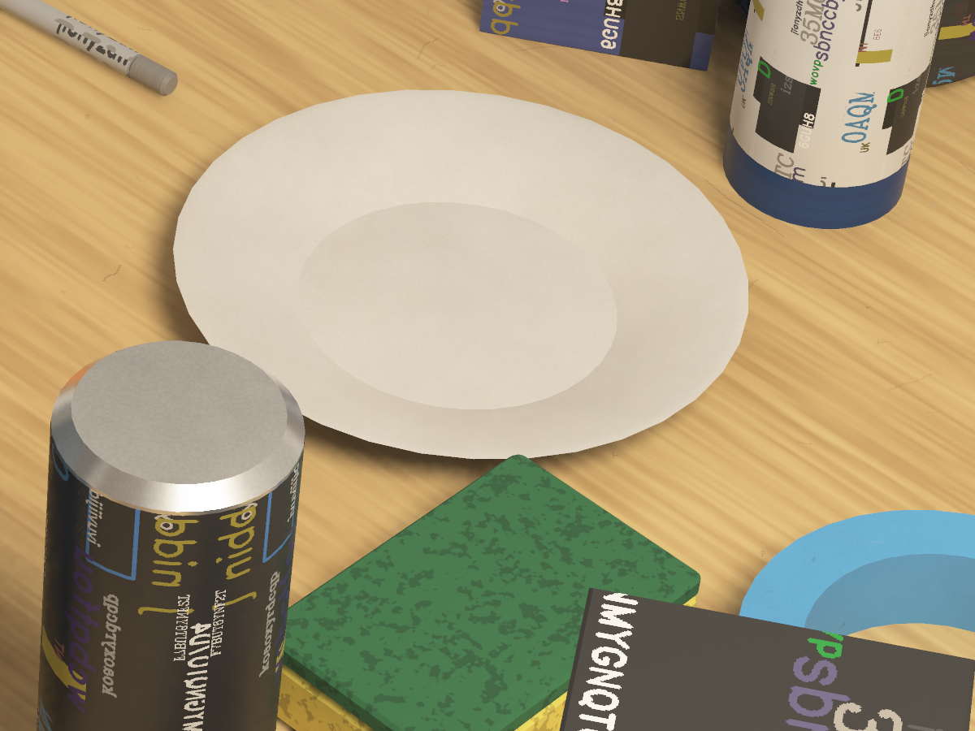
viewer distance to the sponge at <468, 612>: 96.5 cm
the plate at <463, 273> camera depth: 109.4 cm
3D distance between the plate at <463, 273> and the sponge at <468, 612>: 15.4 cm
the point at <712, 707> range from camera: 70.0 cm
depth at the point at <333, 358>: 106.2 cm
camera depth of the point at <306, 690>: 95.1 cm
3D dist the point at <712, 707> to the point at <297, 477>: 17.1 cm
